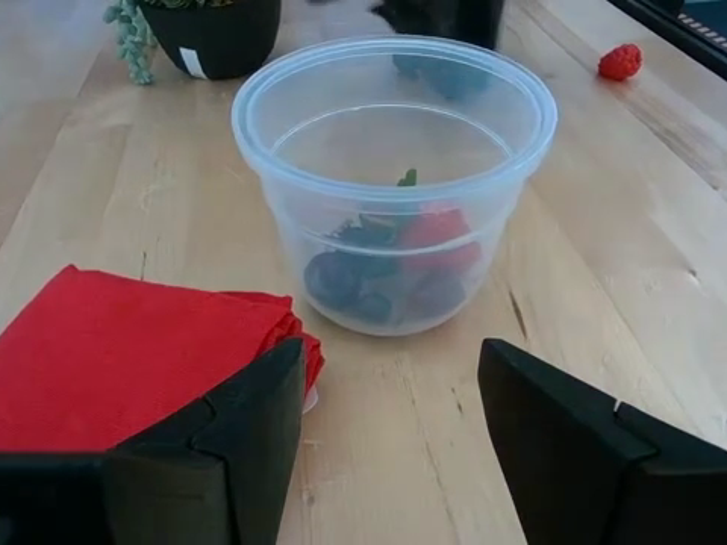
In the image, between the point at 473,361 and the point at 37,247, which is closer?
the point at 473,361

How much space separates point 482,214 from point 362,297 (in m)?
0.052

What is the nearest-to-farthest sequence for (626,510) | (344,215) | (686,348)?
(626,510) → (344,215) → (686,348)

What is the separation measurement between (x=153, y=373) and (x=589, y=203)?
23.1 centimetres

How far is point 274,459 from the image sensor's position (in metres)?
0.079

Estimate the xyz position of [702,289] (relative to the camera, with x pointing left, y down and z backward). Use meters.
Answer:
(-0.153, 0.008, -0.224)

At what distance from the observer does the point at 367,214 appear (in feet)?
0.469

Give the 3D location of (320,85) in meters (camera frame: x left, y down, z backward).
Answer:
(0.017, -0.074, -0.194)

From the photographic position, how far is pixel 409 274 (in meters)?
0.166

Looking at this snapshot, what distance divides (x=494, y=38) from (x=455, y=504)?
0.295m

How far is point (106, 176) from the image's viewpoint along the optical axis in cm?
28.3

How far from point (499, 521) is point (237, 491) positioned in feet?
0.397

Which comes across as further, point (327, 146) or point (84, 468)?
point (327, 146)

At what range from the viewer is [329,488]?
0.161m

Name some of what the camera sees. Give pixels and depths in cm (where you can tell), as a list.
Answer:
- red cloth (105, 364): 15.5 cm
- tupperware (391, 180)

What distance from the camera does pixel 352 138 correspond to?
0.214 metres

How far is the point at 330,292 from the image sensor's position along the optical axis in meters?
0.183

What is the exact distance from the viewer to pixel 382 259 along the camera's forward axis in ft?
0.521
